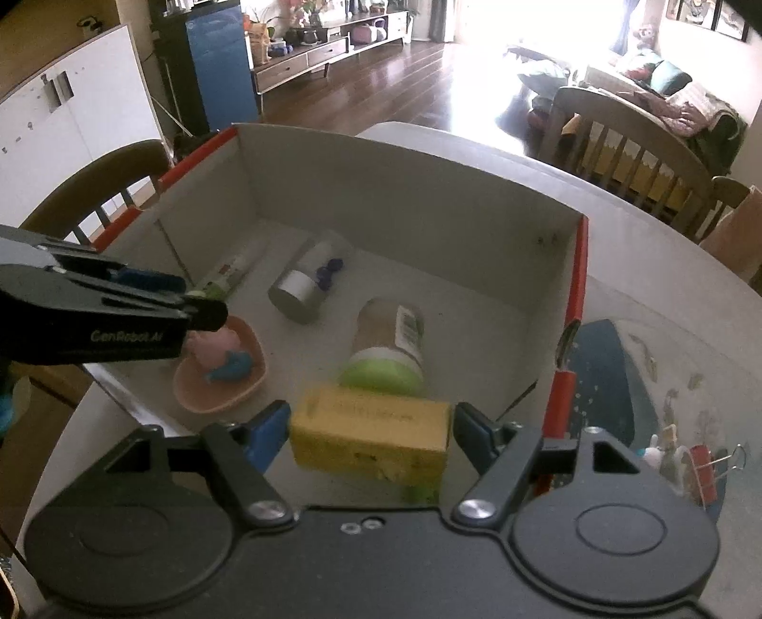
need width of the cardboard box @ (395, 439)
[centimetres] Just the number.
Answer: 3.2
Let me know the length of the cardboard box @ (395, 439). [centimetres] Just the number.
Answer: 5.7
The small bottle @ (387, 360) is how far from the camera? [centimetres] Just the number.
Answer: 18.0
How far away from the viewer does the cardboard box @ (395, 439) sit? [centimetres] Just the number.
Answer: 12.2
